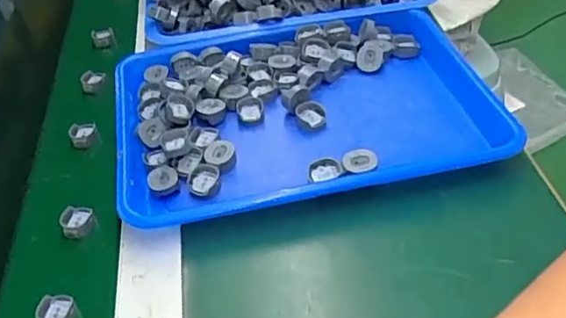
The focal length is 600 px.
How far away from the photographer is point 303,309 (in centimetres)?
42.8

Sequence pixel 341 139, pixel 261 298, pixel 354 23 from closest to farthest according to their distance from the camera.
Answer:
pixel 261 298 < pixel 341 139 < pixel 354 23

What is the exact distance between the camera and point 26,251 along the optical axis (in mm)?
494

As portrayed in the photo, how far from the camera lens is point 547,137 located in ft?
5.076

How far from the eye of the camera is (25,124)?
53.40 inches

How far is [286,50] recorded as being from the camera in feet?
2.043

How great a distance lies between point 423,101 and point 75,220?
32.8 centimetres

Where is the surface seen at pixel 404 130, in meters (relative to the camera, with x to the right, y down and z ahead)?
(0.107, -0.025, 0.540)

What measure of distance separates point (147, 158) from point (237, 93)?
4.35 inches

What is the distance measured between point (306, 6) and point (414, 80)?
0.486 ft

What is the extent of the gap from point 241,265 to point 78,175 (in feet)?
0.662

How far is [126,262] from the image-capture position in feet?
1.508

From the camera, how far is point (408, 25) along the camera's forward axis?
637mm

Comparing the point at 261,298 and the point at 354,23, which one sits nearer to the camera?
the point at 261,298

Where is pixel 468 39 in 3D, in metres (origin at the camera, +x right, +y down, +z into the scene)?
(0.305, -0.196, 1.008)

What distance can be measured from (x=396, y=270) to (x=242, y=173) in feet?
0.496

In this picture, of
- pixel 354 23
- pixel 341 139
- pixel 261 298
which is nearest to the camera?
pixel 261 298

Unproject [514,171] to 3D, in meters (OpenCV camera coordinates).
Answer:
(0.183, 0.010, 0.490)

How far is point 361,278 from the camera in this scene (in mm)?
436

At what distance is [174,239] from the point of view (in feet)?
1.540

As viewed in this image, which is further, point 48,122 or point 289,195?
point 48,122

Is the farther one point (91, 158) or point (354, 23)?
point (354, 23)

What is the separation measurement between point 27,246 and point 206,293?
0.172 metres
